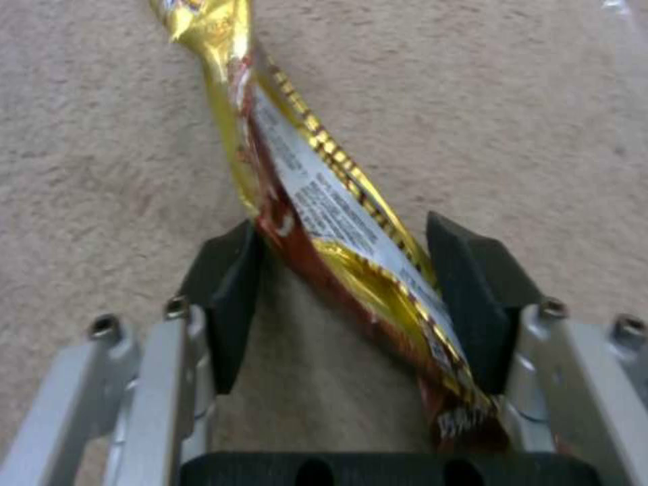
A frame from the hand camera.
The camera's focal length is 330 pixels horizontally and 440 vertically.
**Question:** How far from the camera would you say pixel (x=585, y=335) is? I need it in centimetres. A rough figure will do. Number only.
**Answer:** 7

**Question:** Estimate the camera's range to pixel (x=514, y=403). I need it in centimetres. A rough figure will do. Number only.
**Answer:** 9

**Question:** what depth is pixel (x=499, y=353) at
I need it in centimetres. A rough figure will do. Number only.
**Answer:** 9

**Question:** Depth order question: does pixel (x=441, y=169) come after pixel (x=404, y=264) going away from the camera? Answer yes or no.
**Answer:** Yes.

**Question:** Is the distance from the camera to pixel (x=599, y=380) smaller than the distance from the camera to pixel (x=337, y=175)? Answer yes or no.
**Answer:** Yes.

